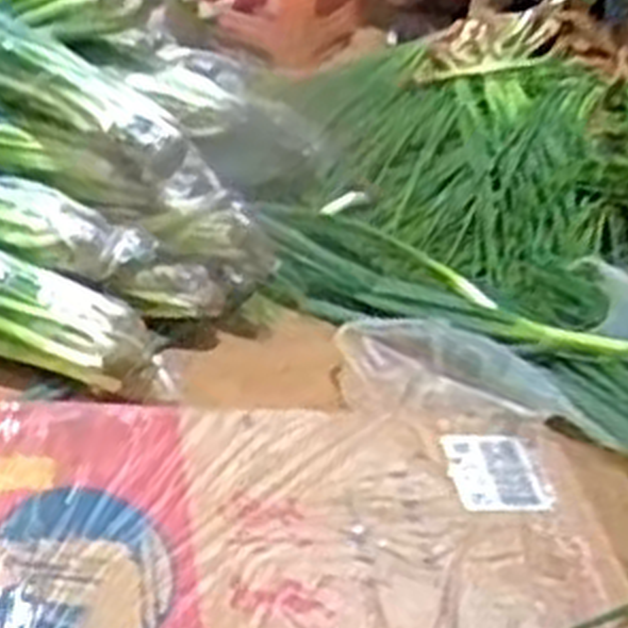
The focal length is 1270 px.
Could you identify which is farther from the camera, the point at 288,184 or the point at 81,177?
the point at 288,184

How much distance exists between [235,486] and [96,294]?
0.439 m

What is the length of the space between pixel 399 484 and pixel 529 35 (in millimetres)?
1093

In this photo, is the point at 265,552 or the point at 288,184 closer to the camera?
the point at 265,552

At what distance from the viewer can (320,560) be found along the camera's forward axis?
1.025 metres

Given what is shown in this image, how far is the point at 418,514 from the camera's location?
1.099 metres

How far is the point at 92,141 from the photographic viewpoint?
58.69 inches

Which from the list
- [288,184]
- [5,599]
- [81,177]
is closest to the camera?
[5,599]

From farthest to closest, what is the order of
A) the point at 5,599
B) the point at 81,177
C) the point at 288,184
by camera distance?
1. the point at 288,184
2. the point at 81,177
3. the point at 5,599

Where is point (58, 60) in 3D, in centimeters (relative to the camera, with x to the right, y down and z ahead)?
(-29.5, -28.9, 148.0)

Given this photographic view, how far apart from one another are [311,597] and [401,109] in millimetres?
1098

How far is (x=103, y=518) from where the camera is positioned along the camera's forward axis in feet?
3.394

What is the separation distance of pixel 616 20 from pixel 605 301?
602 millimetres

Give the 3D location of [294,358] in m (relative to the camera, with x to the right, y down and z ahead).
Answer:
(-0.026, 0.059, 1.651)

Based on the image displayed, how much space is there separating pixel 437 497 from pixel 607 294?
2.048ft

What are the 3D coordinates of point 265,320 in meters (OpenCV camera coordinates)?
(-0.065, 0.010, 1.668)

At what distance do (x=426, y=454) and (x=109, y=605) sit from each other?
360mm

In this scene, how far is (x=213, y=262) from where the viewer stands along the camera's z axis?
1578mm

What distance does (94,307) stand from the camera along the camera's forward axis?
57.30 inches

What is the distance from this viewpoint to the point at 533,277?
177.4 cm

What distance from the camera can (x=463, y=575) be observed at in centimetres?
102.2

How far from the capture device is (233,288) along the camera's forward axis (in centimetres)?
160.7

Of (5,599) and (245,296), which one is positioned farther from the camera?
(245,296)
